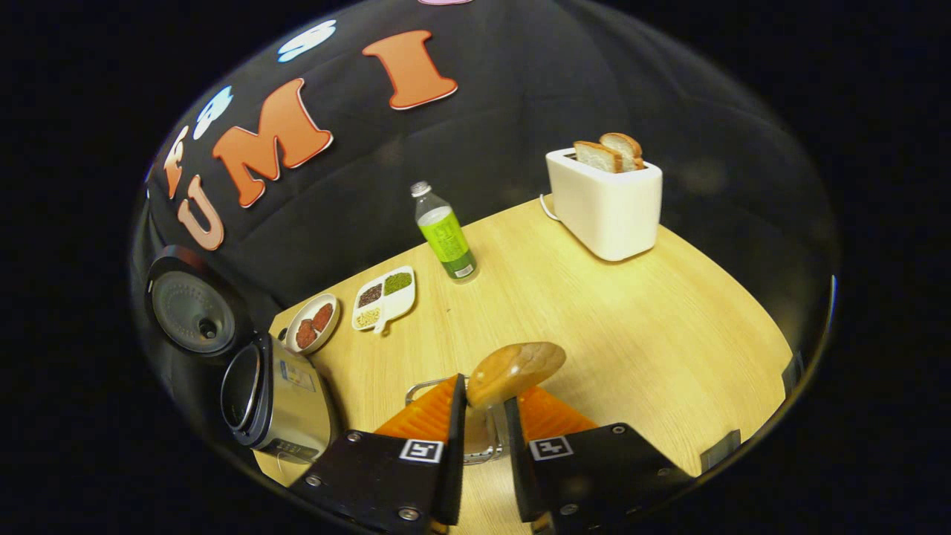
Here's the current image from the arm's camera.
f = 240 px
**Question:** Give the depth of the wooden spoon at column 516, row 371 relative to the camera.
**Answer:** 10.8 centimetres

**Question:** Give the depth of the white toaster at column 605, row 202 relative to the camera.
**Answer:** 27.6 centimetres

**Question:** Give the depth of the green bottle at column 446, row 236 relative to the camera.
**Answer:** 38.9 centimetres

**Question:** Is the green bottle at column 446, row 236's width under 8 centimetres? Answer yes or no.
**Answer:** yes

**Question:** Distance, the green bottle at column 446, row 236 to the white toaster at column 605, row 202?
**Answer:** 25.7 centimetres

